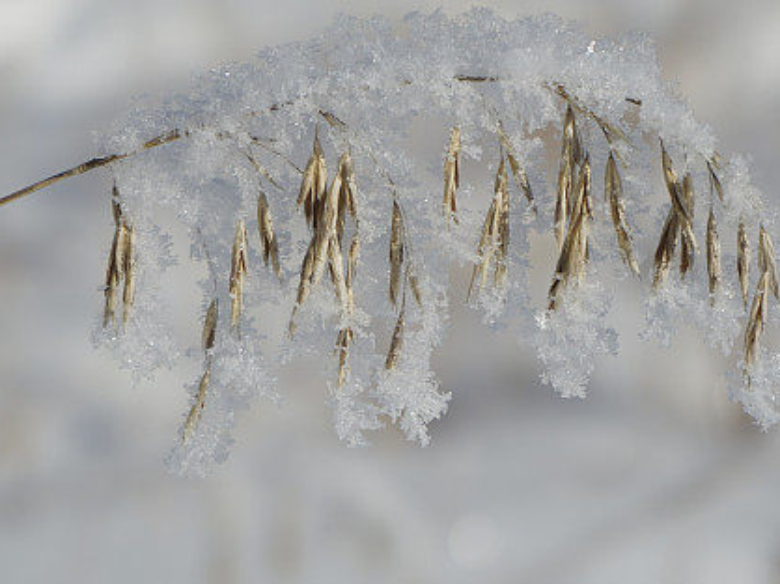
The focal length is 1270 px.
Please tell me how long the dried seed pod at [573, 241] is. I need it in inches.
Looks like 0.8 inches.

